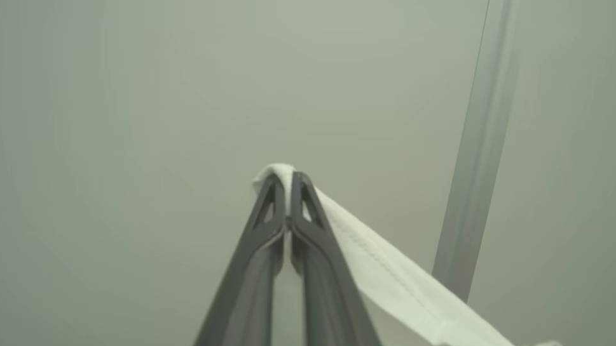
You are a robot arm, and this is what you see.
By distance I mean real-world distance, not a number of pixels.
How far apart, point to point, are point (199,138) and point (129,46)?
=> Roughly 15.6 centimetres
Figure out whether point (129,46) or point (466,144) is nearer the camera.
=> Point (129,46)
In terms of depth, which comes first from the camera: point (519,130) or point (73,120)?
=> Point (73,120)
Say the depth of point (193,282).
=> Roughly 44.1 centimetres
